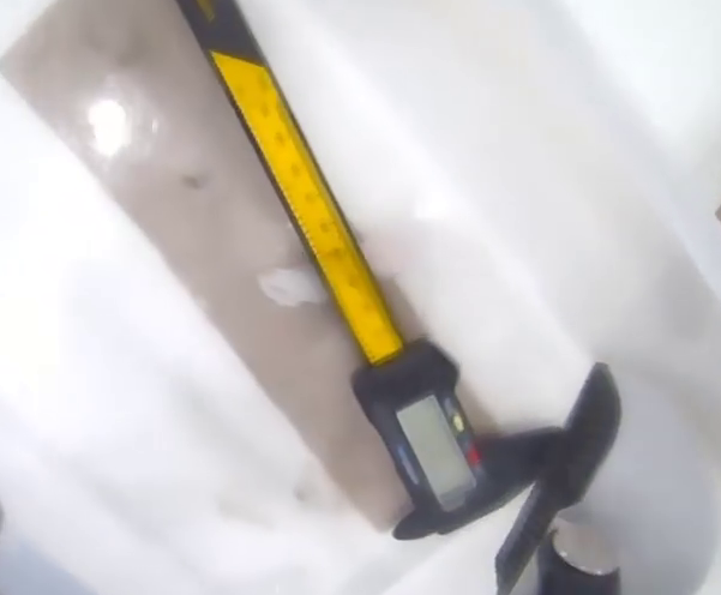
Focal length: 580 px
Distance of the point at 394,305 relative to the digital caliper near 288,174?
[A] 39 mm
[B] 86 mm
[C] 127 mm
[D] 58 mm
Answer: D
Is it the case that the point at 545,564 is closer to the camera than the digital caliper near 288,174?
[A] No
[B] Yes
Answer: B
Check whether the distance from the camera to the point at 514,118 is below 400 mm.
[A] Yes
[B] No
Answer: A
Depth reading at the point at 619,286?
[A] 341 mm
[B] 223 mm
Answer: B
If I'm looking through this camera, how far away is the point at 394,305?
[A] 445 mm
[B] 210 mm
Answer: B
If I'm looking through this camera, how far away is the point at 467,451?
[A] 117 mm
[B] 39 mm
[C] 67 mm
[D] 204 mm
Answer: D
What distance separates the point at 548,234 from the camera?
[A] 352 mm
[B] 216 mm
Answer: B
